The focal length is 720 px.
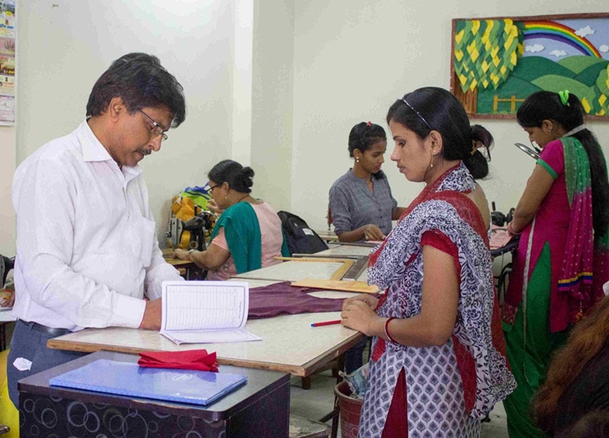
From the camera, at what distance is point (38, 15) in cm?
385

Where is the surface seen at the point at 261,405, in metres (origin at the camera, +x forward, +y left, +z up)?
(1.54, 0.09, -0.40)

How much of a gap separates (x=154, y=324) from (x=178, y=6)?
3816mm

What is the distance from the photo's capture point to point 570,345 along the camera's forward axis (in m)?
1.31

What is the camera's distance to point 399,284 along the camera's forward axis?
1938mm

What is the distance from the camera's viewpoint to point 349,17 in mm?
6461

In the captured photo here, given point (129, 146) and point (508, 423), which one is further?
point (508, 423)

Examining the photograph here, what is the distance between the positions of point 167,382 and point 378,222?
3143 mm

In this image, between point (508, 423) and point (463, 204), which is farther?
point (508, 423)

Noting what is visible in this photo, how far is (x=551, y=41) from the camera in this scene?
5.93 meters

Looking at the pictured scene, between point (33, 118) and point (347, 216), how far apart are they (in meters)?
1.88

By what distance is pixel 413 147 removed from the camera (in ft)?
6.40

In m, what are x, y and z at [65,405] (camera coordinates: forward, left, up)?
(1.49, 0.49, -0.39)

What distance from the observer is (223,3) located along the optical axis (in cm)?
576

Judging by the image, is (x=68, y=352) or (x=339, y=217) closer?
(x=68, y=352)

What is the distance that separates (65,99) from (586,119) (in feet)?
13.4

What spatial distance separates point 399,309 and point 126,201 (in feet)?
2.68

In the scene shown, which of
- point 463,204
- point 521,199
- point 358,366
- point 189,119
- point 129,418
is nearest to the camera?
point 129,418

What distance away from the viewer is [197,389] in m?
1.46

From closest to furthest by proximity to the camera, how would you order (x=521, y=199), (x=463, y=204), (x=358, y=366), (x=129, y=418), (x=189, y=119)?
1. (x=129, y=418)
2. (x=463, y=204)
3. (x=521, y=199)
4. (x=358, y=366)
5. (x=189, y=119)

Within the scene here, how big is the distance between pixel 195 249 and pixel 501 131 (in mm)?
2908

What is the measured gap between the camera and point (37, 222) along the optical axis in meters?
1.80

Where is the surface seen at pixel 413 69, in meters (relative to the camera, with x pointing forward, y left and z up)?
(6.31, -0.96, 1.31)
